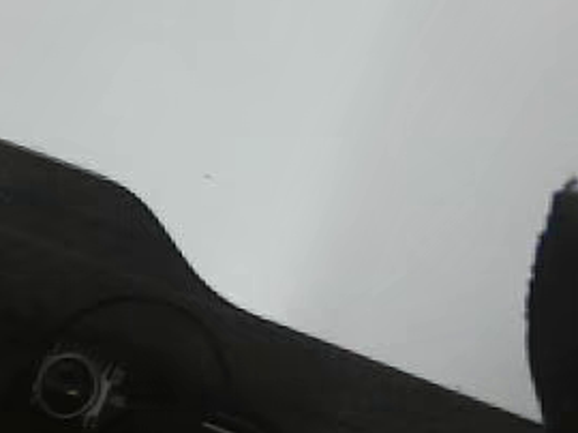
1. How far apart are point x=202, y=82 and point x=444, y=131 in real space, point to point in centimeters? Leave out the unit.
8.1
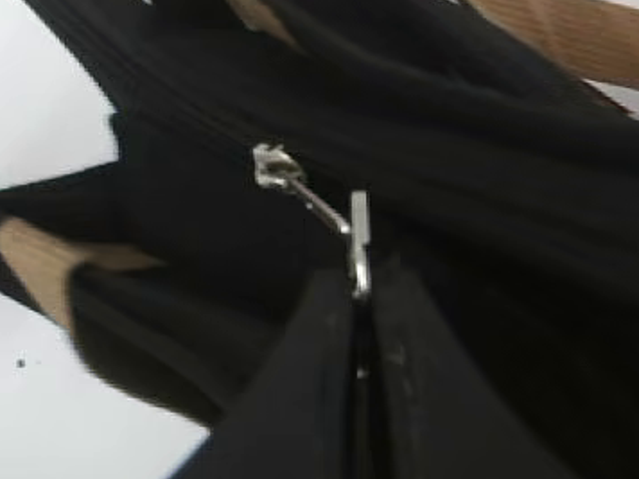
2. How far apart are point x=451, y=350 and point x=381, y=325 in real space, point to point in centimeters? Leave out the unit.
1.0
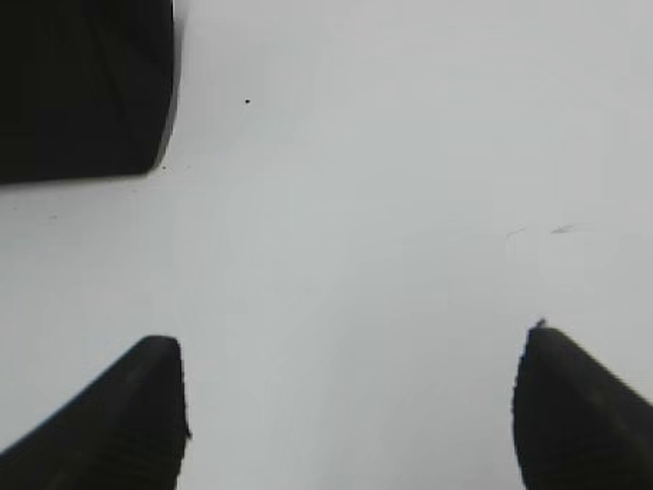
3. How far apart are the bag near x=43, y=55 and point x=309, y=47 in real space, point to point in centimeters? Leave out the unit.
16.9
